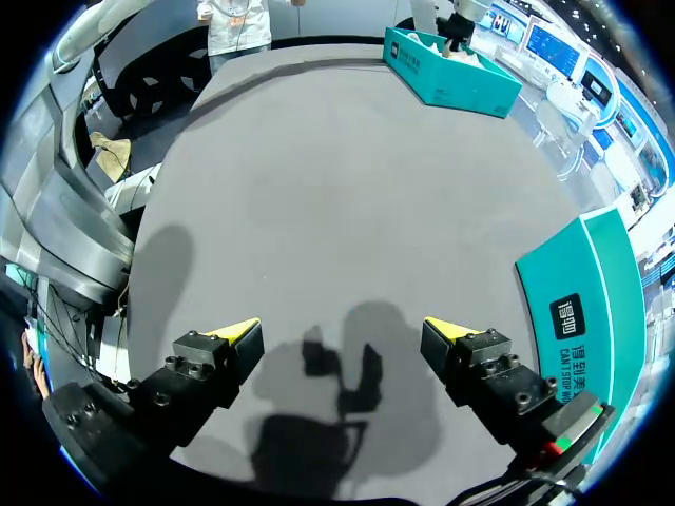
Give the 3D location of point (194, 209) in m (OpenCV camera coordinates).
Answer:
(-0.233, -0.053, 0.296)

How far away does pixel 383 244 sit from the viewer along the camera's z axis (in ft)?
0.91

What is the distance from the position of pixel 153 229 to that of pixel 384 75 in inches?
27.14

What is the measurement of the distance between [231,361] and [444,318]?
23.9cm

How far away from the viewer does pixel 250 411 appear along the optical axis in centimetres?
18.3

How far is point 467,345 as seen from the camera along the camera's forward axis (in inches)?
2.71

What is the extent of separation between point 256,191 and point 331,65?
542 millimetres

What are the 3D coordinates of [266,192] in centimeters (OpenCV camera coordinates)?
(-11.1, -7.4, 31.0)

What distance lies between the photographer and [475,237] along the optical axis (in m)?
0.28

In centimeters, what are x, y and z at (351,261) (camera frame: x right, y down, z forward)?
(1.2, 2.3, 26.7)

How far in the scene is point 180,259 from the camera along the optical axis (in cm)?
26.0

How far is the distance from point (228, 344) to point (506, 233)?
383 millimetres

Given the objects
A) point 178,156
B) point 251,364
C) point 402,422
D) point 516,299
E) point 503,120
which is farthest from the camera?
point 503,120

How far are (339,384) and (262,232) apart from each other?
0.21 m

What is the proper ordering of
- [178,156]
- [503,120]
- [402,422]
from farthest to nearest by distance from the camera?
[503,120] → [178,156] → [402,422]

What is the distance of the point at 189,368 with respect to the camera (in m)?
0.06

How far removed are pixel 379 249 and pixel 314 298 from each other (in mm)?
99

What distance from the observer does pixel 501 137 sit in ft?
1.35

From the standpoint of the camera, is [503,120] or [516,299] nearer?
[516,299]

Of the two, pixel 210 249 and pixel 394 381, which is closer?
pixel 394 381

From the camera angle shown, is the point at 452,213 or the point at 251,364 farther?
the point at 452,213

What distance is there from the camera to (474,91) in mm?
390

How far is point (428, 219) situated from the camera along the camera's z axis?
29.6 cm
